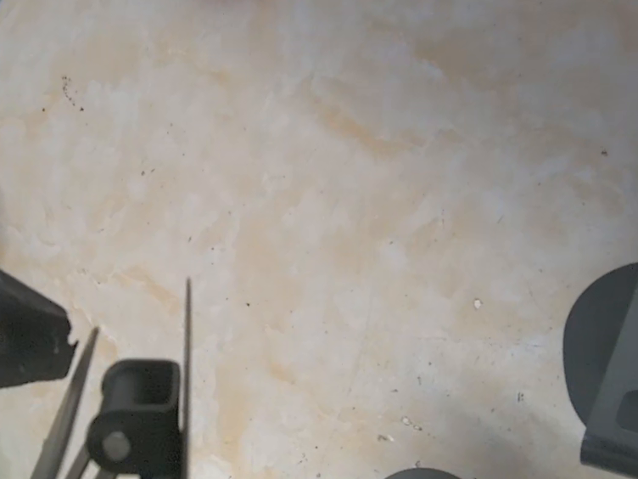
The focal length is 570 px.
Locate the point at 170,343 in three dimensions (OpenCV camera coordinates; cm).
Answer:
(-9.5, 6.2, 34.7)

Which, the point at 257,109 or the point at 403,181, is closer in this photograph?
the point at 403,181

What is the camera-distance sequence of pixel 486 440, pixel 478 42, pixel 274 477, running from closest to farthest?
pixel 486 440
pixel 274 477
pixel 478 42

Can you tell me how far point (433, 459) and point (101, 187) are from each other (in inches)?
10.49

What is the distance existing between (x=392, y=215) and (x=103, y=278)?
192 millimetres

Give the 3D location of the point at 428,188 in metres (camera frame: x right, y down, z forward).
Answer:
(0.052, -0.022, 0.325)

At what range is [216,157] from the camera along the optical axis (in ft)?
1.198

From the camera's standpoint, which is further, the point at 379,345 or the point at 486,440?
the point at 379,345

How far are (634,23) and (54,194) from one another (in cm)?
34.6

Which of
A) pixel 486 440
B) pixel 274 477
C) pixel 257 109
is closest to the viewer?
pixel 486 440

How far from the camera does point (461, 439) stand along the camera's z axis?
0.294 metres

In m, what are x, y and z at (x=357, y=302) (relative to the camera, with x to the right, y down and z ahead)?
(0.018, 0.034, 0.322)

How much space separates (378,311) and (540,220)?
0.083 m

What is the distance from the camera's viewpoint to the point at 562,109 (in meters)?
0.316

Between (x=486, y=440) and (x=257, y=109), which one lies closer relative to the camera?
(x=486, y=440)

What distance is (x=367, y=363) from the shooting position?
0.314 metres

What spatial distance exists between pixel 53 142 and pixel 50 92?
0.038 meters

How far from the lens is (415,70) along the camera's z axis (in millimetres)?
341

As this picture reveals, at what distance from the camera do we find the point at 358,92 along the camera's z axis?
0.347 metres

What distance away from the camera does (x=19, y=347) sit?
11.2 cm

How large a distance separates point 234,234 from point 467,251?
0.130 m

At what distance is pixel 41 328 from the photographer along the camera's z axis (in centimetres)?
11.3

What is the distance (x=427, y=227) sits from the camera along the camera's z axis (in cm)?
32.1
